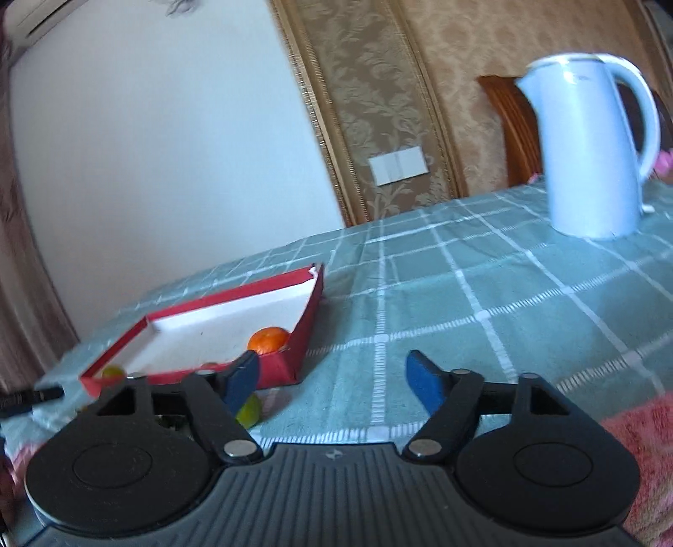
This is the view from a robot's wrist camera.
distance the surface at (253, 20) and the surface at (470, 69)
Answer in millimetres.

792 mm.

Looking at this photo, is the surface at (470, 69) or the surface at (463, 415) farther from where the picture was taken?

The surface at (470, 69).

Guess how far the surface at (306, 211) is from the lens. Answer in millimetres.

1007 mm.

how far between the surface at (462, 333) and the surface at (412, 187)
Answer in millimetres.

790 mm.

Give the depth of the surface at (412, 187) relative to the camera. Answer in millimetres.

938 mm.

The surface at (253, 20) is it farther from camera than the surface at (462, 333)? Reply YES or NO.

YES.

